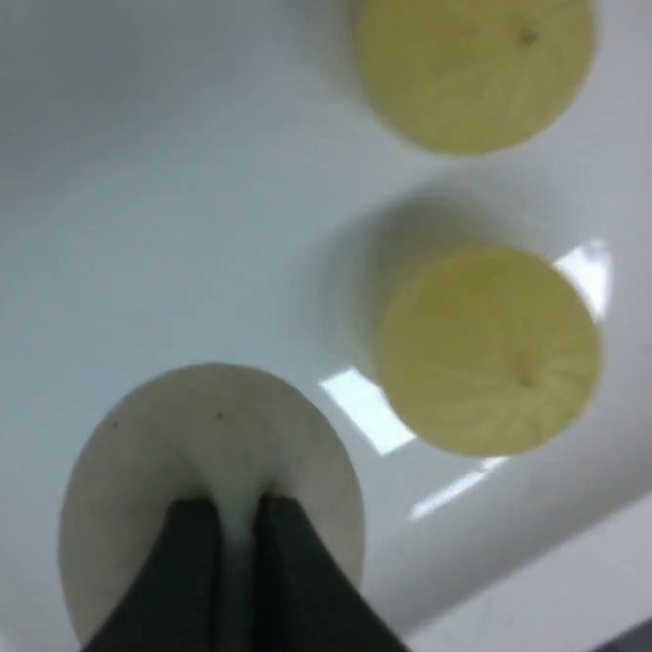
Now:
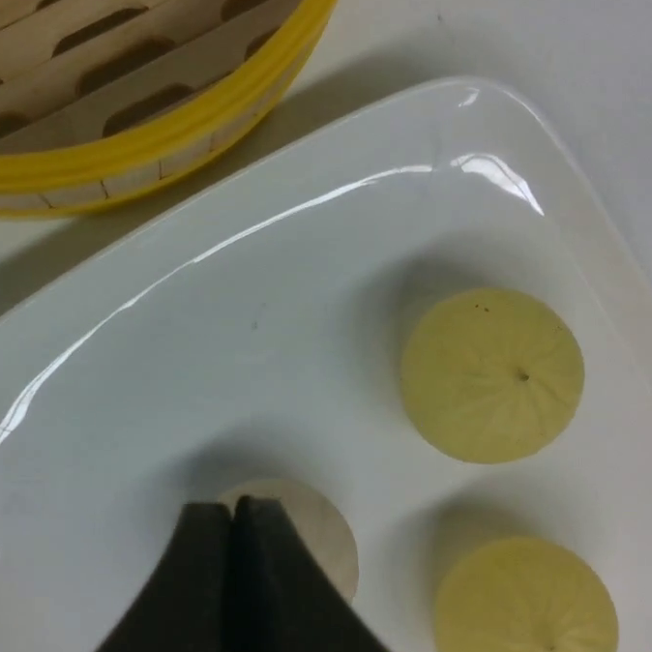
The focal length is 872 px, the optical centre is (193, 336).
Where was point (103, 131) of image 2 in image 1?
out of view
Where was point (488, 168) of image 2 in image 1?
out of view
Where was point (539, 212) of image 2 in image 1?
out of view
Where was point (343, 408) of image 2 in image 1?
[279, 86]
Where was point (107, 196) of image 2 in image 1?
out of view
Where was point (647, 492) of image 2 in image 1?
[642, 188]
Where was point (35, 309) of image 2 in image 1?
out of view
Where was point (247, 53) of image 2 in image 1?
out of view
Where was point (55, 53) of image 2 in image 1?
out of view
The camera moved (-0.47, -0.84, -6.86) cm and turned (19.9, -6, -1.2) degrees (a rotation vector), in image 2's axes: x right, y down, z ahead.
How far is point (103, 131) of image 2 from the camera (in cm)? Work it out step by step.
Match in image 1: out of view, so can't triangulate
Depth by eye ≈ 26.4 cm
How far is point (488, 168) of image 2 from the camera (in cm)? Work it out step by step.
Match in image 1: out of view, so can't triangulate
Depth by eye ≈ 28.6 cm
